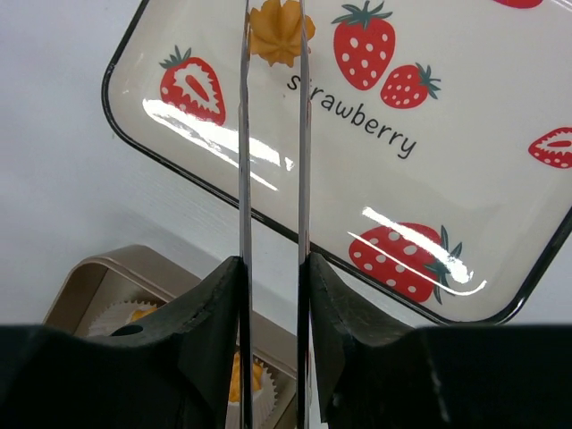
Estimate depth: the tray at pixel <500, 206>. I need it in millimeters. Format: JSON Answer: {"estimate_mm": 262}
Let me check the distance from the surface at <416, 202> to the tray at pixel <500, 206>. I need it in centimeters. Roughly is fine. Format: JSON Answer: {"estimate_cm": 6}
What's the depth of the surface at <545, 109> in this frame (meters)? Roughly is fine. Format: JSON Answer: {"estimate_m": 0.26}
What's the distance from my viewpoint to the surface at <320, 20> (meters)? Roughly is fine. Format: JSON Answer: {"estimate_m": 0.26}
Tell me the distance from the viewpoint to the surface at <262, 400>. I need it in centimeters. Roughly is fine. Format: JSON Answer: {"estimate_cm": 27}
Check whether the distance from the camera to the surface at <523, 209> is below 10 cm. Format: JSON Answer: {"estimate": false}
